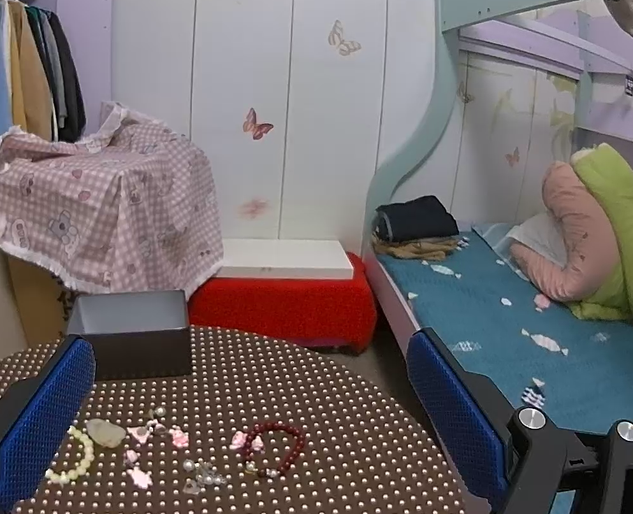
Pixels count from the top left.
I'd like to know the distance between the surface at 527,95 and the surface at 36,135.
[1] 205.7 cm
[2] 639.5 cm
[3] 362.7 cm
[4] 116.7 cm

1

I'd like to know the distance between the surface at 479,469 and the surface at 428,400.
[1] 3.1 cm
[2] 1.5 cm
[3] 6.4 cm

1

I'd like to know the distance between the surface at 48,356 and the surface at 375,185.
[1] 215.5 cm
[2] 102.6 cm
[3] 148.7 cm
[4] 312.3 cm

3

distance from camera to the surface at 36,135?
[1] 155.4 cm
[2] 91.9 cm

2

Which is closer to the camera if you compare the surface at 527,95 and the surface at 48,356?
[1] the surface at 527,95
[2] the surface at 48,356

2

please estimate depth for the surface at 337,493
[1] 30.6 cm
[2] 15.8 cm
[3] 59.2 cm

1

Please report the distance between the lens and the surface at 428,400.
[1] 5.0 cm
[2] 10.5 cm

2

Verify: the surface at 375,185 has smaller depth from the camera than the surface at 479,469.
[1] Yes
[2] No

2

